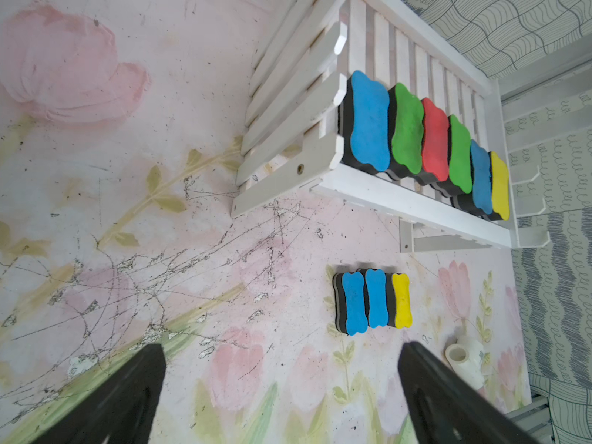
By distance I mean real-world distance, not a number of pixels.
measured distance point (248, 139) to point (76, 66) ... 0.17 m
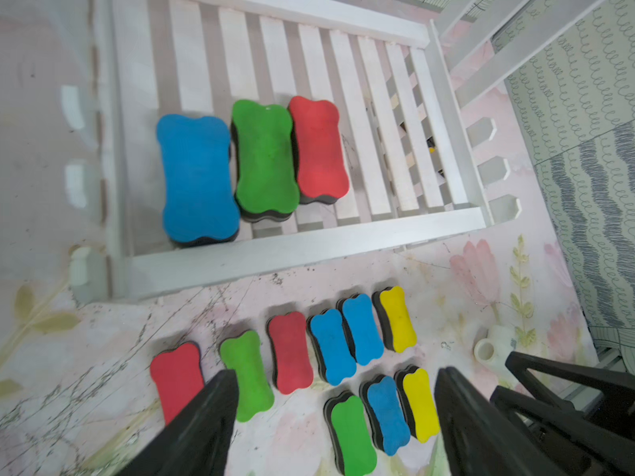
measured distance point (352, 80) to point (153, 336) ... 0.28 m
